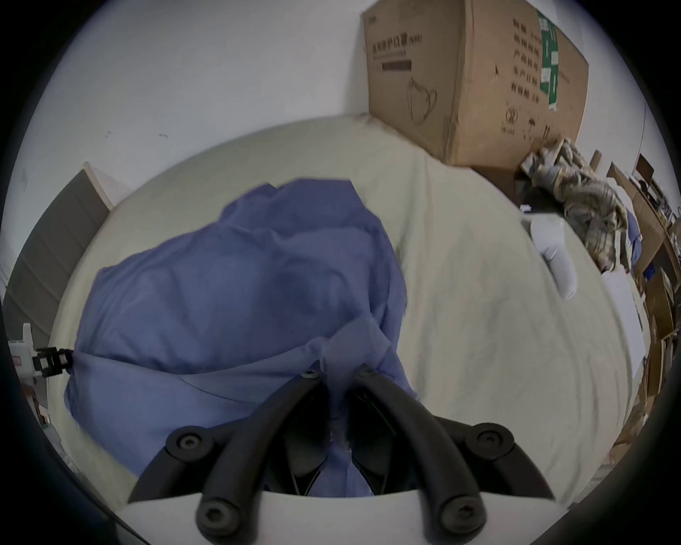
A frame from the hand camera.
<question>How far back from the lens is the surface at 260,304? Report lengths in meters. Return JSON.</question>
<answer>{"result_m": 0.169}</answer>
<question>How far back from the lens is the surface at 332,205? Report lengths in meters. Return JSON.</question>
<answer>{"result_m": 0.235}</answer>
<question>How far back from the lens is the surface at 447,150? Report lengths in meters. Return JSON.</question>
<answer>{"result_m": 0.320}</answer>
